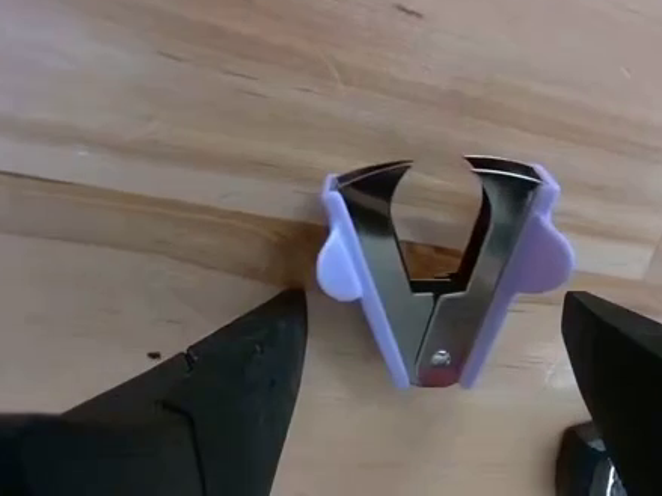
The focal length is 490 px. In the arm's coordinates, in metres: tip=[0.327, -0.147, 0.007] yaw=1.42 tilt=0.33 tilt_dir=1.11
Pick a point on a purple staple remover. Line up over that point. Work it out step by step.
Purple staple remover: pixel (435, 317)
Going straight down, the gripper lands at: (434, 315)
Gap right in the image ~ -0.003 m
Gap up in the image ~ 0.004 m
Image right, in the arm's axes = (cos(yaw), sin(yaw)) = (cos(1.42), sin(1.42)) = (0.150, 0.989)
Image up, in the arm's axes = (-sin(yaw), cos(yaw)) = (-0.989, 0.150)
Move = gap right * image right + gap up * image up = -0.003 * (0.150, 0.989) + 0.004 * (-0.989, 0.150) = (-0.004, -0.002) m
New position = tip + move = (0.327, -0.147) + (-0.004, -0.002) = (0.323, -0.149) m
Length of the move = sqrt((-0.004)**2 + (-0.002)**2) = 0.004 m
Lined up already (within 0.02 m)? 0.004 < 0.02, so yes
